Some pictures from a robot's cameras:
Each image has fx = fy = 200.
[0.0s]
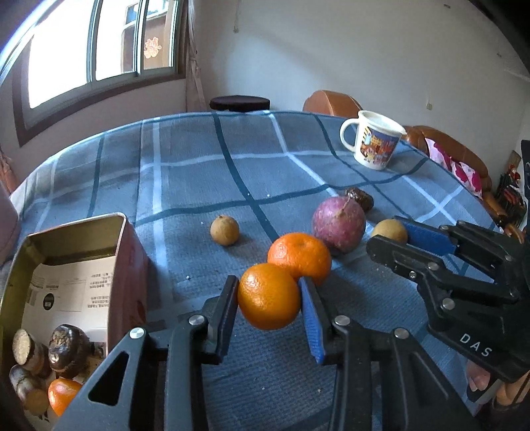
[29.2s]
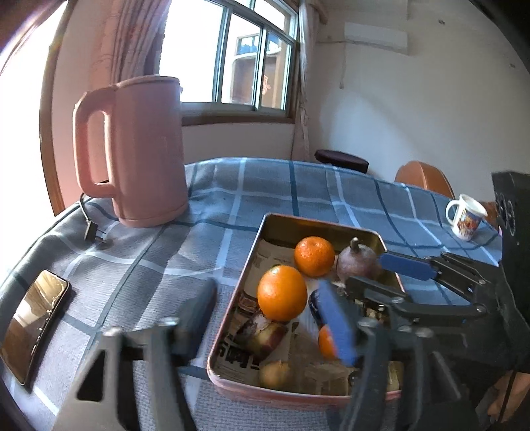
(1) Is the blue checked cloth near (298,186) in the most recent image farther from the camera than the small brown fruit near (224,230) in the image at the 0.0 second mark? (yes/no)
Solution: Yes.
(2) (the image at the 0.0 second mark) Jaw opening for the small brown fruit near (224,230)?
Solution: About 2.6 cm.
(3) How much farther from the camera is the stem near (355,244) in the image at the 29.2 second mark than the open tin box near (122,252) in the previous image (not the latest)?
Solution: 8.6 cm.
